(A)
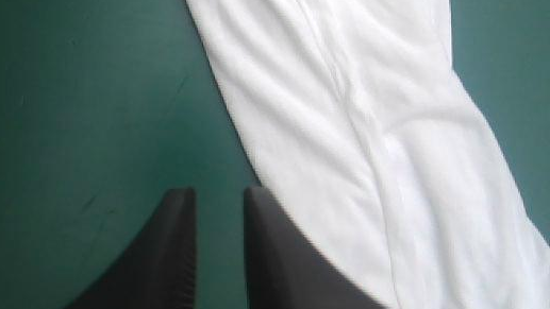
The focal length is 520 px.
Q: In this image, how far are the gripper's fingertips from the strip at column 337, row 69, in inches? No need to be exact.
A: 8
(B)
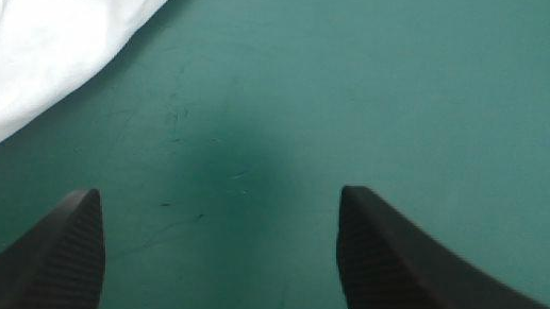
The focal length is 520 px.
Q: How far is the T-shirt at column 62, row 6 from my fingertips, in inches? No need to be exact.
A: 8
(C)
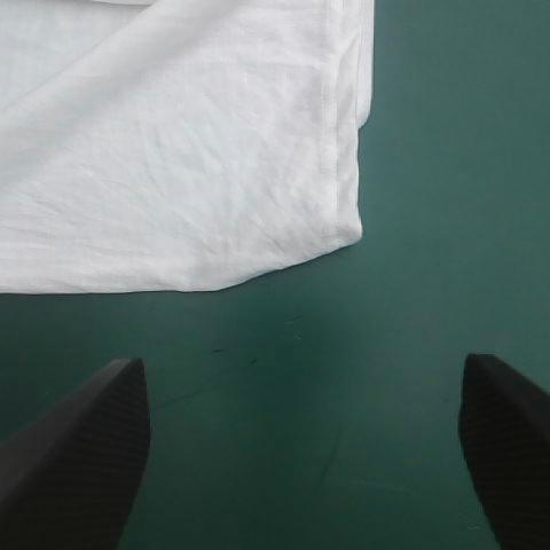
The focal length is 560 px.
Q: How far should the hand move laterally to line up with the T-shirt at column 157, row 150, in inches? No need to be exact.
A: 3 left
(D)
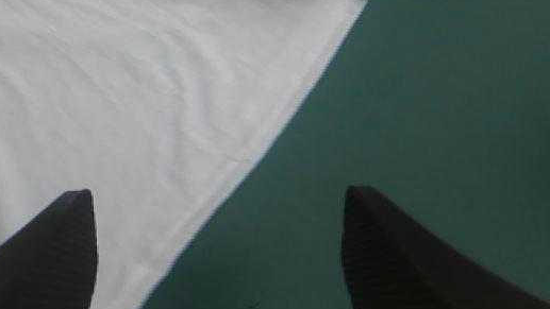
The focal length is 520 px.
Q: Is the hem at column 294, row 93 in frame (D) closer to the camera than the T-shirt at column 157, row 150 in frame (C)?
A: no
